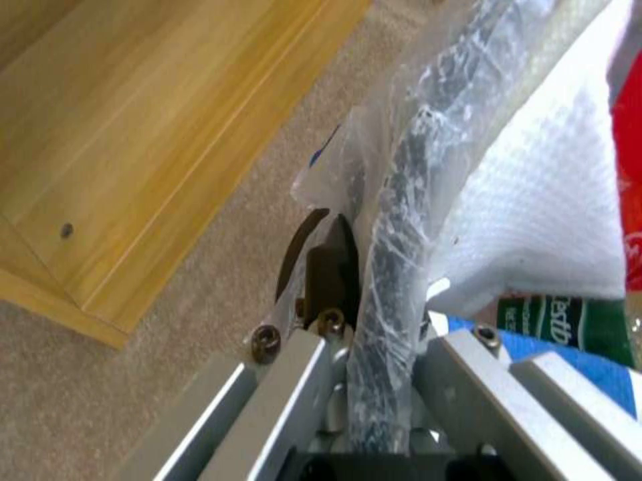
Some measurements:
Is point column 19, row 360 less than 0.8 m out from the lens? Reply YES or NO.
YES

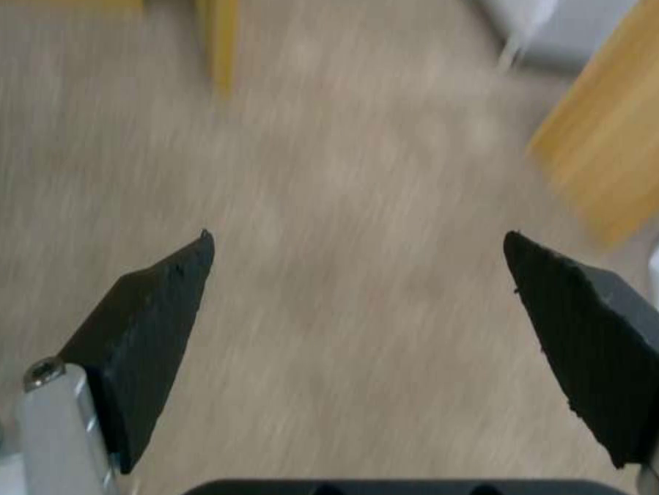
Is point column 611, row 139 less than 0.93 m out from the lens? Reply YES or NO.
YES

